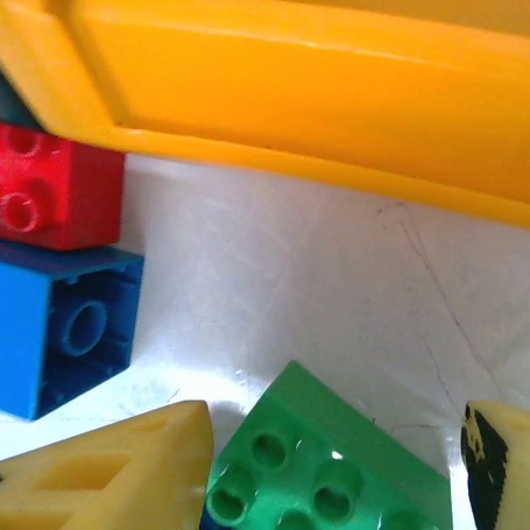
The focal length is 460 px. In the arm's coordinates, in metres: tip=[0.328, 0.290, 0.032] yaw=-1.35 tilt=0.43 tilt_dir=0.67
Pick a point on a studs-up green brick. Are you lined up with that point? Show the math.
Studs-up green brick: at (312, 465)
Where the gripper would land: (341, 411)
Offset right in the image: about -0.005 m
Offset up in the image: about -0.009 m
Image right, in the arm's axes = (cos(yaw), sin(yaw)) = (cos(-1.35), sin(-1.35)) = (0.219, -0.976)
Image up, in the arm's axes = (-sin(yaw), cos(yaw)) = (0.976, 0.219)
Move = offset right * image right + offset up * image up = -0.005 * (0.219, -0.976) + (-0.009) * (0.976, 0.219) = (-0.010, 0.003) m
New position = tip + move = (0.328, 0.290) + (-0.010, 0.003) = (0.318, 0.293) m
Distance to move = sqrt((-0.010)^2 + 0.003^2) = 0.010 m
Lined up (within 0.02 m)? 0.010 < 0.02, so yes
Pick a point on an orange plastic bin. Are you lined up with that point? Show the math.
Orange plastic bin: at (369, 76)
Where the gripper would land: (341, 411)
Offset right in the image: about 0.011 m
Offset up in the image: about 0.059 m
Image right, in the arm's axes = (cos(yaw), sin(yaw)) = (cos(-1.35), sin(-1.35)) = (0.219, -0.976)
Image up, in the arm's axes = (-sin(yaw), cos(yaw)) = (0.976, 0.219)
Move = offset right * image right + offset up * image up = 0.011 * (0.219, -0.976) + 0.059 * (0.976, 0.219) = (0.060, 0.002) m
New position = tip + move = (0.328, 0.290) + (0.060, 0.002) = (0.388, 0.292) m
Distance to move = sqrt(0.060^2 + 0.002^2) = 0.060 m
Lined up (within 0.02 m)? 0.060 >= 0.02, so no
